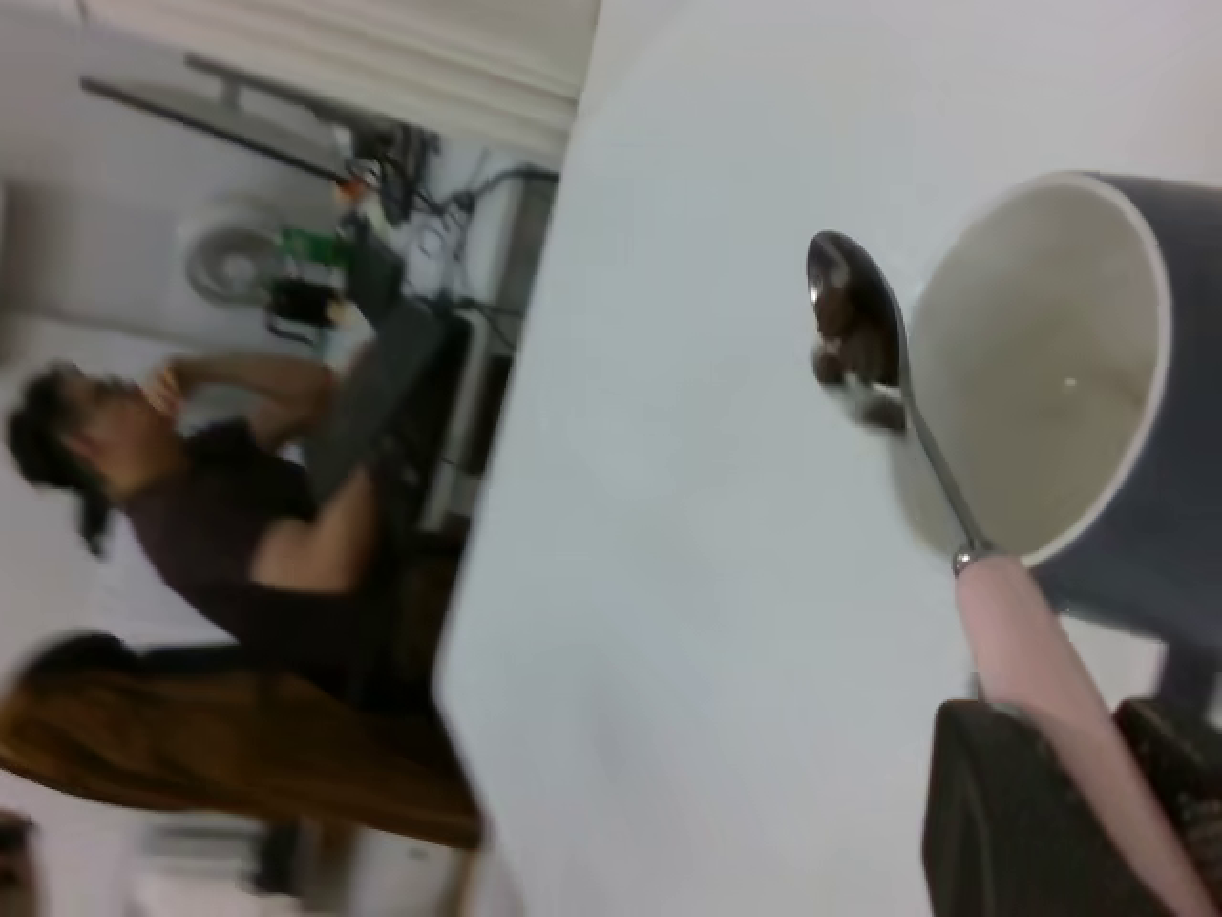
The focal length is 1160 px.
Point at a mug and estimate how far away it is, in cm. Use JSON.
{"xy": [1066, 342], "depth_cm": 24.6}
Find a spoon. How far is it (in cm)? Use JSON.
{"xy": [1028, 667], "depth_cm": 12.3}
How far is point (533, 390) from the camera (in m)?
0.800
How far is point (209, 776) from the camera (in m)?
1.969
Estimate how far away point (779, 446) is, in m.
0.479
